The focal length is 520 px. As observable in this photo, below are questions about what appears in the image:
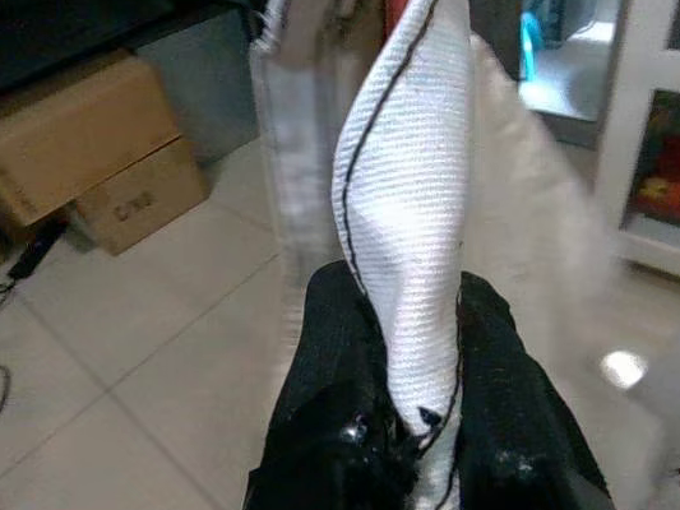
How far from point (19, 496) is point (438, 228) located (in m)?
1.12

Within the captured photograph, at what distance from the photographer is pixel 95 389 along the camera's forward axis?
1055mm

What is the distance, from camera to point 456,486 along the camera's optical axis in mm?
61

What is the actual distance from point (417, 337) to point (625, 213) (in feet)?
3.56

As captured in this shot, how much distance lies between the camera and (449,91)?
6.0 centimetres

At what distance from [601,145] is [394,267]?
1.00 m

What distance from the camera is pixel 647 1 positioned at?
0.75m

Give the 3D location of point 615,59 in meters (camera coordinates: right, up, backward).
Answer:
(0.598, 0.425, -1.066)

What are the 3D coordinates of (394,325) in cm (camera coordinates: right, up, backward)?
(0.7, -0.8, -6.2)

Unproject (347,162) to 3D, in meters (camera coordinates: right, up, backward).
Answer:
(0.001, 0.011, -0.060)

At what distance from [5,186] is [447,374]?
1.33m

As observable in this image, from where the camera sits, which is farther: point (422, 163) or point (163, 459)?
point (163, 459)

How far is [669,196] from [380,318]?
108.2 centimetres

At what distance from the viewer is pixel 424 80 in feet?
0.19

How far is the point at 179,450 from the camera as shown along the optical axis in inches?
36.44

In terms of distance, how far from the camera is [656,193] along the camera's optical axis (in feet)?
3.12

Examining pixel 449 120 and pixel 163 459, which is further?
pixel 163 459

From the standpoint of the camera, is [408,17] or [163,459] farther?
[163,459]

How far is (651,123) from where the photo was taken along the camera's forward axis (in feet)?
2.83

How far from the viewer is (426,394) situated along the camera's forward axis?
0.06 meters
